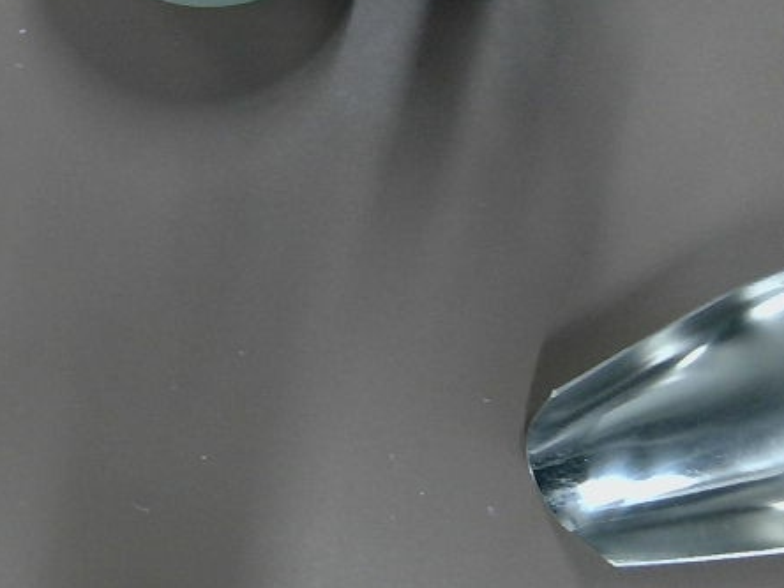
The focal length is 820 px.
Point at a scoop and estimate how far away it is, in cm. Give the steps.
Pixel: (687, 451)
Edge pixels: (679, 321), (698, 560)
Apparent size = sqrt((698 - 679)^2 + (560 - 321)^2) = 240 px
Physical size: about 9.0 cm
Depth = focal length * physical size / apparent size = 820 * 9.0 / 240 = 30.8 cm
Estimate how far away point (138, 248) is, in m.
0.330
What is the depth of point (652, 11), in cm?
32.3
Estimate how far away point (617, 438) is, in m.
0.309
